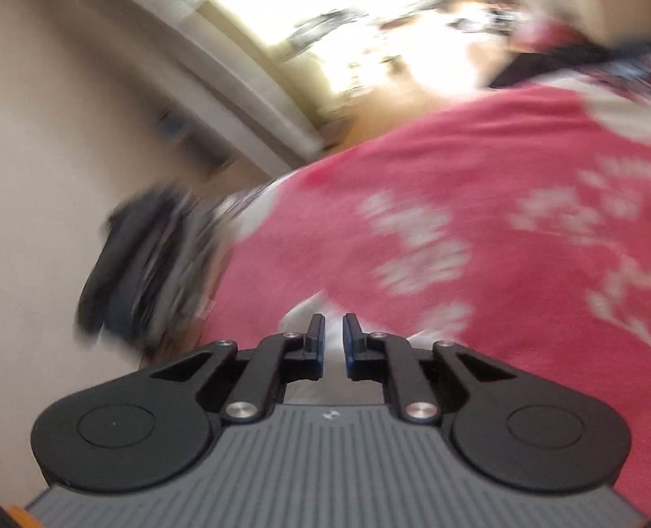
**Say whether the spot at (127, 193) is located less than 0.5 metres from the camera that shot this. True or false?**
false

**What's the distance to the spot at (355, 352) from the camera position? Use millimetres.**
I'd estimate 95 millimetres.

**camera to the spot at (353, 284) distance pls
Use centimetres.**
It's about 25.6 centimetres away.

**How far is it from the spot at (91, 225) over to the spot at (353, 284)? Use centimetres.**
approx 130.0 centimetres

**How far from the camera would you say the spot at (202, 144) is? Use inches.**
50.3 inches.

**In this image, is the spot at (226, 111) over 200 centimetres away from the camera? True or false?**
false

